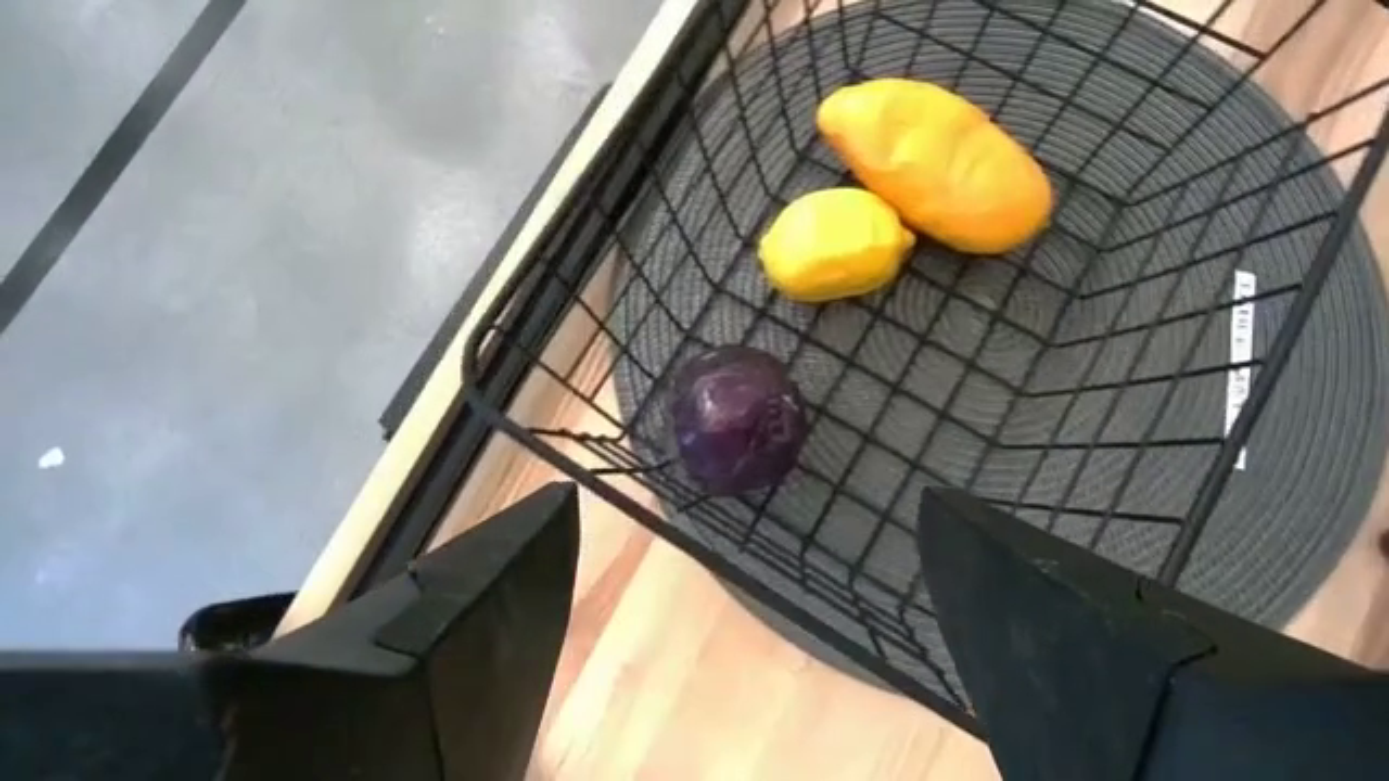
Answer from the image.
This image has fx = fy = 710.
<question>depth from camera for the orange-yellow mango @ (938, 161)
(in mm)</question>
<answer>312 mm</answer>
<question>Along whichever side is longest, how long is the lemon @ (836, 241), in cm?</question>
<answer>6.9 cm</answer>
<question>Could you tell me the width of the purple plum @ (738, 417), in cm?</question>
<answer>5.8 cm</answer>
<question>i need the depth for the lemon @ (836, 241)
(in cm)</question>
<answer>31.2 cm</answer>
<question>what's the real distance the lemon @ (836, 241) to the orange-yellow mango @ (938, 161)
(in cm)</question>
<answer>5.8 cm</answer>
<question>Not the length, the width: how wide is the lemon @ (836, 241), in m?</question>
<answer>0.049 m</answer>
